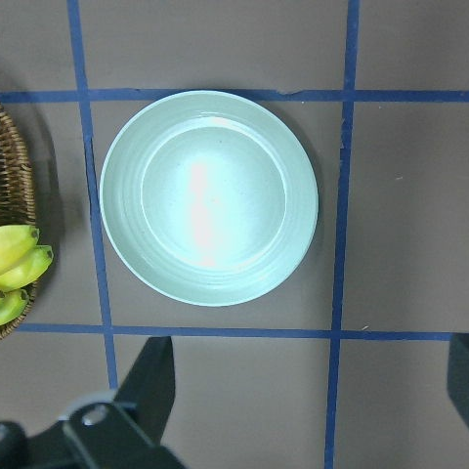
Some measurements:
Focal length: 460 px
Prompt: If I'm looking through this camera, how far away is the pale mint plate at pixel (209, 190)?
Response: 42.6 cm

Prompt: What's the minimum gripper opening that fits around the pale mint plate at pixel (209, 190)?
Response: 19.6 cm

